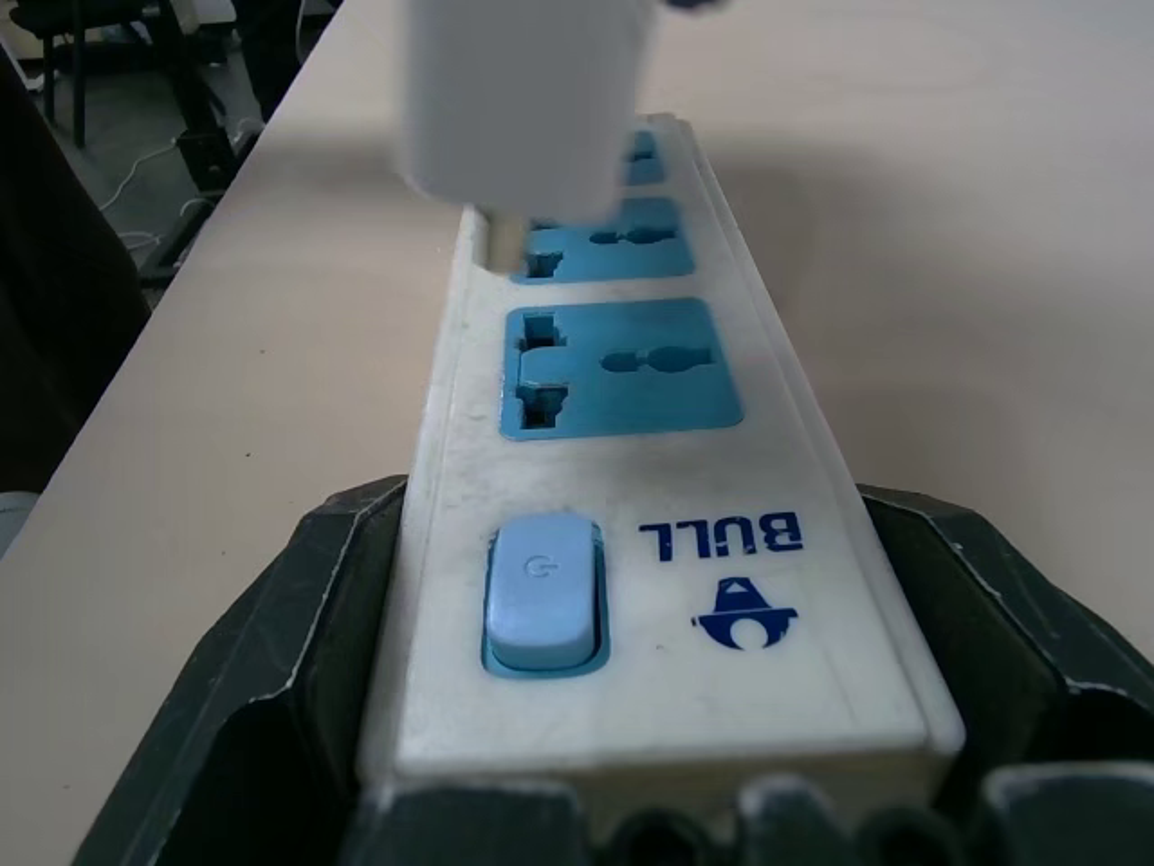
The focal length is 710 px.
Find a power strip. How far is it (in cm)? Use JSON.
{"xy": [751, 635], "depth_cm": 6.7}
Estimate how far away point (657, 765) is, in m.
0.061
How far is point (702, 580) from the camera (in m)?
0.072
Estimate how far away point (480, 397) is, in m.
0.097
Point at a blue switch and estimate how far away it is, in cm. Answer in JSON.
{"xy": [543, 569], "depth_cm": 7.2}
